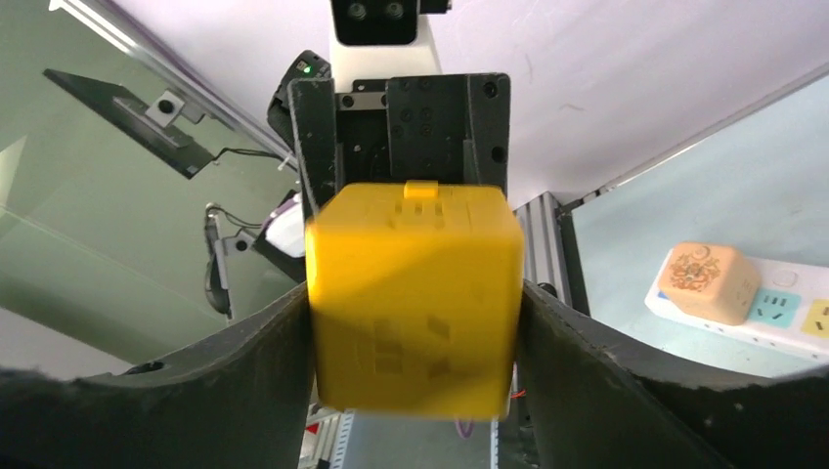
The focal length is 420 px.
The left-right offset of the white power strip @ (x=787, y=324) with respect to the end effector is 31.8 centimetres right.
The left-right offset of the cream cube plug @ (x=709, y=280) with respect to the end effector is 25.8 centimetres right.
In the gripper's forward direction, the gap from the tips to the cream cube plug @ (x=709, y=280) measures 12.2 centimetres.
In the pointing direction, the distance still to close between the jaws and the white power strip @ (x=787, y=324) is 8.7 centimetres.
